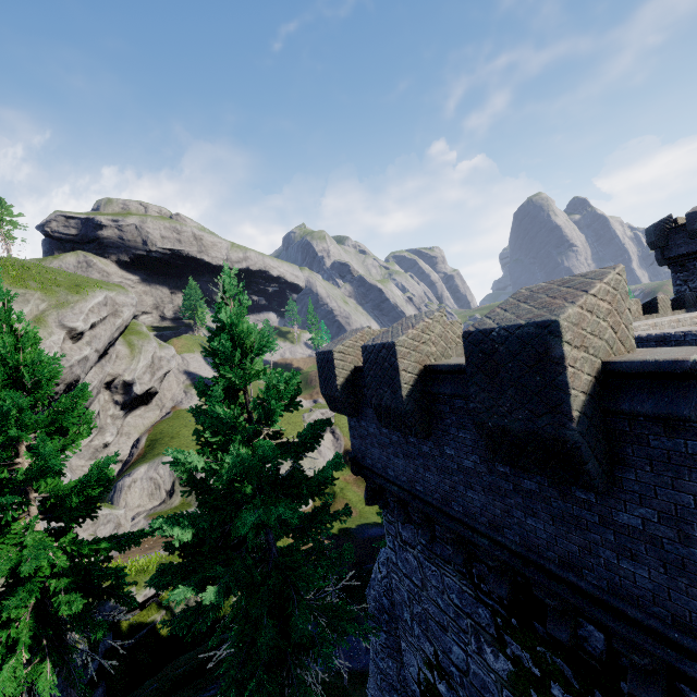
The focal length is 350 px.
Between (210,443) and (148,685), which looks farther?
(148,685)

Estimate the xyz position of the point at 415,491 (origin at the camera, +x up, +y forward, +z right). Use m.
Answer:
(-2.85, 6.93, 1.33)

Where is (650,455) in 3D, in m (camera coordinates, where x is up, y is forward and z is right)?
(-1.00, 3.25, 2.81)

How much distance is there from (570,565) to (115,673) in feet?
69.8

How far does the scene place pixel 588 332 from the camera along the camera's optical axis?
3.51 meters

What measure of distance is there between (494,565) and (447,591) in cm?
255

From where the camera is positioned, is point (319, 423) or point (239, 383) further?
point (319, 423)

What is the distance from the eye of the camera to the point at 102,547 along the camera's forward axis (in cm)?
991

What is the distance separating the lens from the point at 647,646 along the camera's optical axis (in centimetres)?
354

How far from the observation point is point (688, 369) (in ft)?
9.61

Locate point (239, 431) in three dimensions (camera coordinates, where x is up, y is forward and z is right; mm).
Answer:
(-2114, 8844, -2777)

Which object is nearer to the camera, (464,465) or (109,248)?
(464,465)

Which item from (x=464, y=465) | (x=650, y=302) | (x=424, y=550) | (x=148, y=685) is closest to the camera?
(x=464, y=465)

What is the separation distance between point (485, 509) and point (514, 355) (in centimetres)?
279

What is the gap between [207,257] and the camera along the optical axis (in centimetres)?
7794

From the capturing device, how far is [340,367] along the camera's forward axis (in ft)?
29.1

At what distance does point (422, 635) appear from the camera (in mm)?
8539

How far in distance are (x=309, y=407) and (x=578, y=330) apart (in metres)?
62.6

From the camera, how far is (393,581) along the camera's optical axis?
957 centimetres

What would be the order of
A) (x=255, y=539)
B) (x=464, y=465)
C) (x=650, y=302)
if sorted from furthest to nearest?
(x=650, y=302) > (x=255, y=539) > (x=464, y=465)

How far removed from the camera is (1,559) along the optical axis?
7719 millimetres

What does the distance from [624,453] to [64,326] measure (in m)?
41.7

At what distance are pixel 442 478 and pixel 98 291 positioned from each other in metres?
44.0
